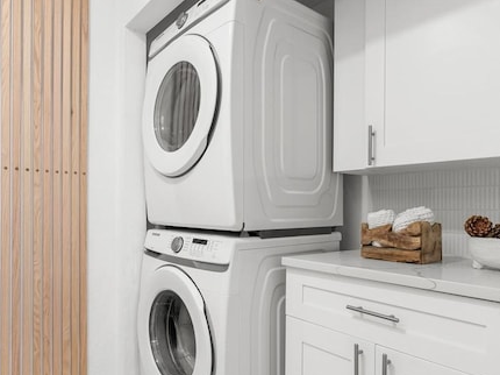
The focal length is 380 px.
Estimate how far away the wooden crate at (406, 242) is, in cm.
132.0
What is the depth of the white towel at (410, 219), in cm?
131.5
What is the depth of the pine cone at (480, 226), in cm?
118.5
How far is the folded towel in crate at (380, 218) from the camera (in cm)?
140.3
